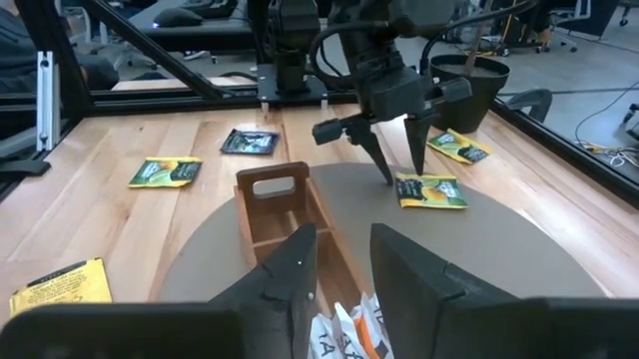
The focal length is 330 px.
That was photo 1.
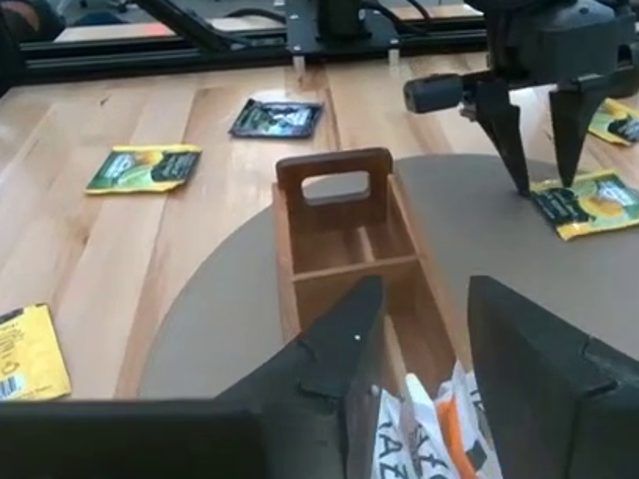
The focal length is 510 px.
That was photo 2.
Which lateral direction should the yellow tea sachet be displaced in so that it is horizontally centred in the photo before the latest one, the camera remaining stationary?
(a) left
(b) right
a

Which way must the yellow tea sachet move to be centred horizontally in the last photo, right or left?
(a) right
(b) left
a

